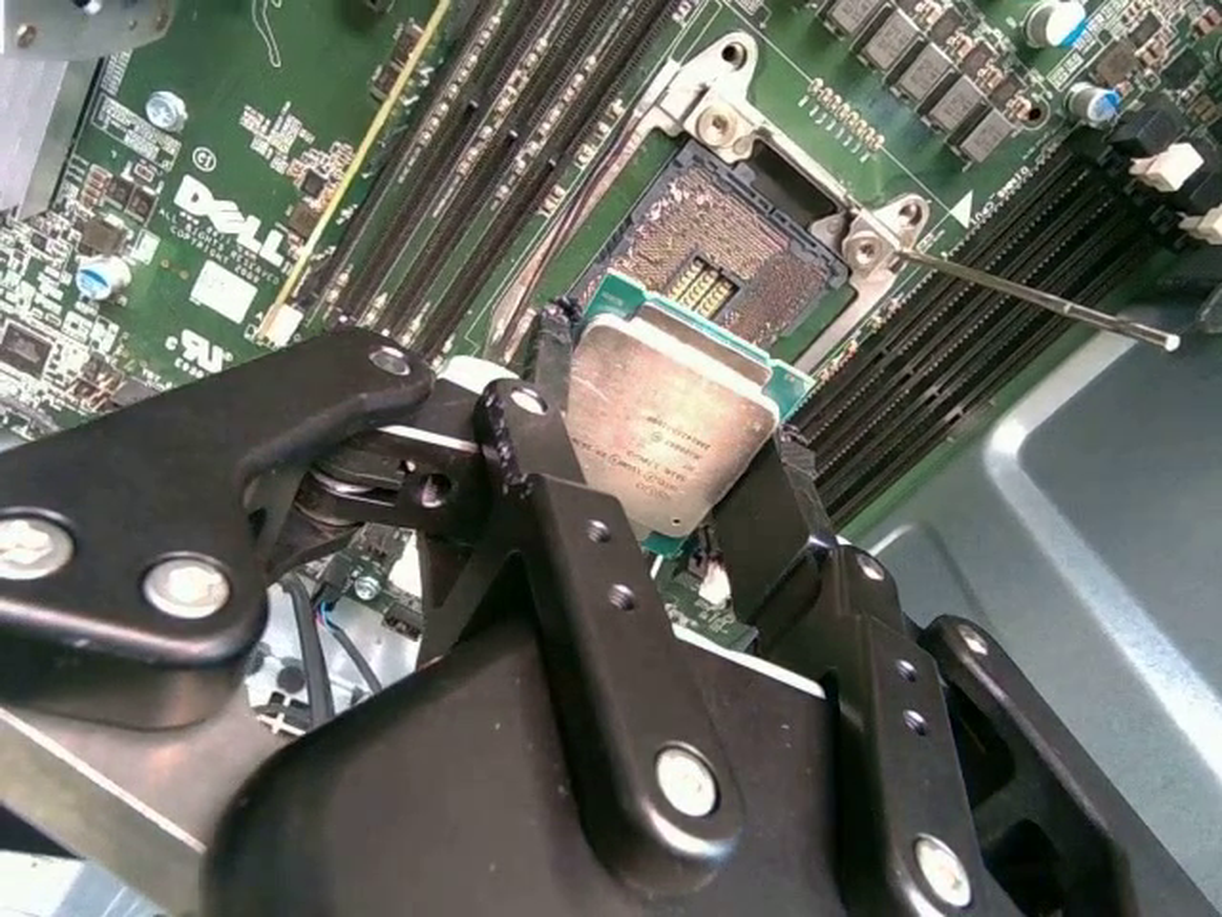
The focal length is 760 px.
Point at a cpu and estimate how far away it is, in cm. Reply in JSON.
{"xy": [669, 421], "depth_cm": 14.2}
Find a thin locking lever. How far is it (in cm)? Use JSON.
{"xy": [1041, 297], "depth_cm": 13.7}
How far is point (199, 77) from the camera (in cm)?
16.0
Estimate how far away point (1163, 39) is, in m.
0.159
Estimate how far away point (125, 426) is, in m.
0.075
